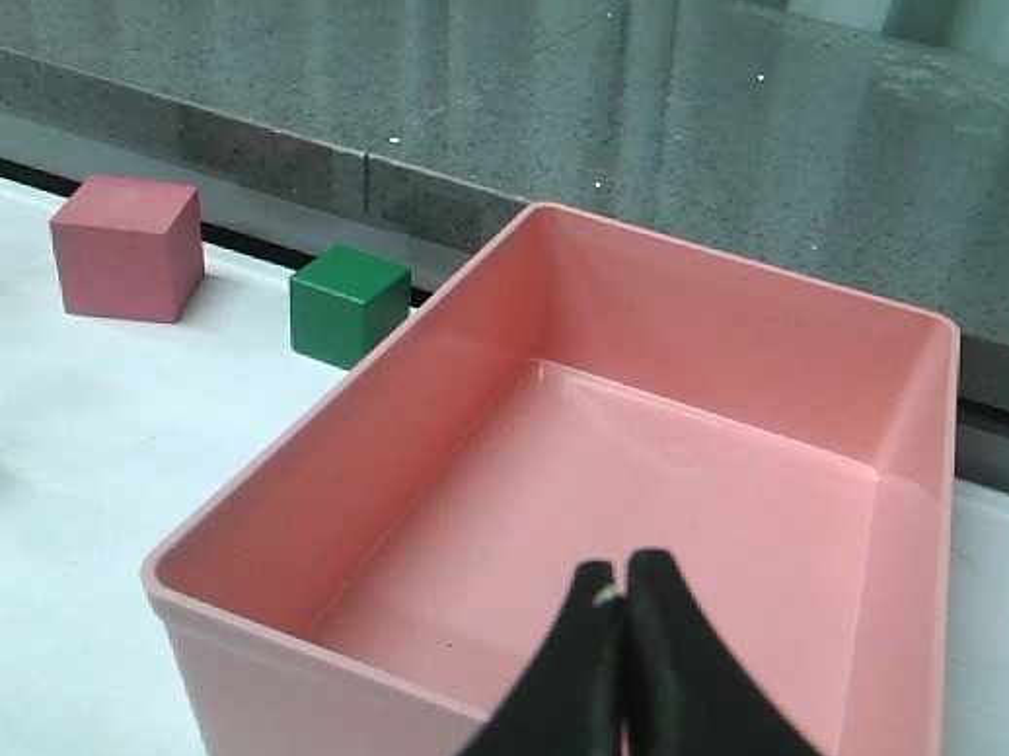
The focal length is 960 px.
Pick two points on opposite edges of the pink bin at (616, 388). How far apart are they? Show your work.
Real size ≈ 27.1 cm
Opposite edges: (191, 518), (947, 518)
Size in pixels = 947 - 191 = 756 px
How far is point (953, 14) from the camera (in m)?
1.065
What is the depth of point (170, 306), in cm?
55.3
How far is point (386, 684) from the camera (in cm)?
26.6
